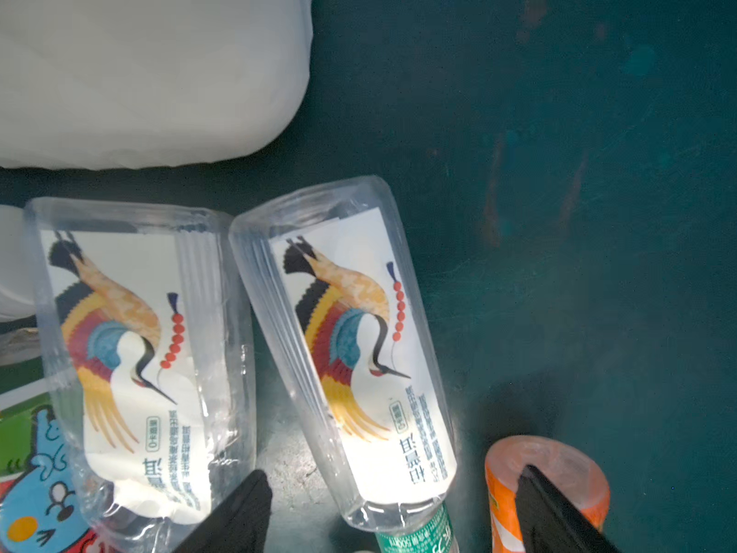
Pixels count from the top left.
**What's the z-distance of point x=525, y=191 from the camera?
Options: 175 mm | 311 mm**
175 mm

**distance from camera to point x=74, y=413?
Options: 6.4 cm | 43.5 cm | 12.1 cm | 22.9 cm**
12.1 cm

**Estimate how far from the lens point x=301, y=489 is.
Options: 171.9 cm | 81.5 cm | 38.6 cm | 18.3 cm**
18.3 cm

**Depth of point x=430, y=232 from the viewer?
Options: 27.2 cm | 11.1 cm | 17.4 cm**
17.4 cm

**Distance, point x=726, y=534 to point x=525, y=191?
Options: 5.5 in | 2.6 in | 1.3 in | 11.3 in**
11.3 in

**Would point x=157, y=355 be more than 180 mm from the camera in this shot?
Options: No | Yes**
No

